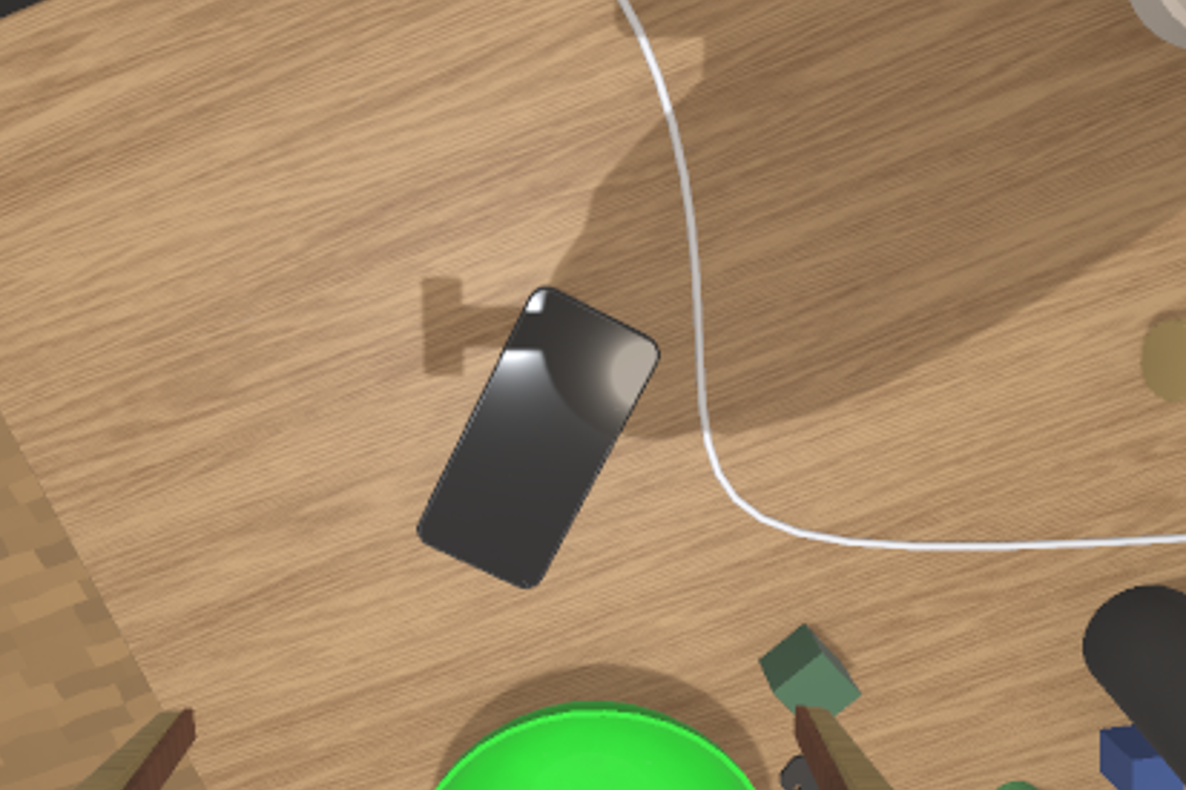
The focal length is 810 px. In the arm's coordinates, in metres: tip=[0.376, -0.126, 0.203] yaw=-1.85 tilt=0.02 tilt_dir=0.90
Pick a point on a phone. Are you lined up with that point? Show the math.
Phone: pixel (538, 438)
Spot straight below the gripper: (540, 413)
Offset right in the image ≈ -0.002 m
Offset up in the image ≈ -0.012 m
Image right, in the arm's axes = (cos(yaw), sin(yaw)) = (cos(-1.85), sin(-1.85)) = (-0.276, -0.961)
Image up, in the arm's axes = (-sin(yaw), cos(yaw)) = (0.961, -0.276)
Move = offset right * image right + offset up * image up = -0.002 * (-0.276, -0.961) + (-0.012) * (0.961, -0.276) = (-0.011, 0.005) m
Target = tip + move = (0.376, -0.126) + (-0.011, 0.005) = (0.365, -0.121) m
Distance to move = sqrt((-0.011)^2 + 0.005^2) = 0.012 m
Lined up (within 0.02 m)? 0.012 < 0.02, so yes
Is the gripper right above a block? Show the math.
Block: pixel (808, 673)
Spot straight below the gripper: (540, 413)
Offset right in the image ≈ 0.132 m
Offset up in the image ≈ -0.126 m
Image right, in the arm's axes = (cos(yaw), sin(yaw)) = (cos(-1.85), sin(-1.85)) = (-0.276, -0.961)
Image up, in the arm's axes = (-sin(yaw), cos(yaw)) = (0.961, -0.276)
Move = offset right * image right + offset up * image up = 0.132 * (-0.276, -0.961) + (-0.126) * (0.961, -0.276) = (-0.158, -0.092) m
Target = tip + move = (0.376, -0.126) + (-0.158, -0.092) = (0.218, -0.218) m
Distance to move = sqrt((-0.158)^2 + (-0.092)^2) = 0.183 m
Lined up (within 0.02 m)? 0.183 >= 0.02, so no
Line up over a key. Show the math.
Key: pixel (799, 777)
Spot straight below the gripper: (540, 413)
Offset right in the image ≈ 0.141 m
Offset up in the image ≈ -0.206 m
Image right, in the arm's axes = (cos(yaw), sin(yaw)) = (cos(-1.85), sin(-1.85)) = (-0.276, -0.961)
Image up, in the arm's axes = (-sin(yaw), cos(yaw)) = (0.961, -0.276)
Move = offset right * image right + offset up * image up = 0.141 * (-0.276, -0.961) + (-0.206) * (0.961, -0.276) = (-0.237, -0.079) m
Target = tip + move = (0.376, -0.126) + (-0.237, -0.079) = (0.139, -0.205) m
Distance to move = sqrt((-0.237)^2 + (-0.079)^2) = 0.250 m
Already lined up (within 0.02 m)? 0.250 >= 0.02, so no
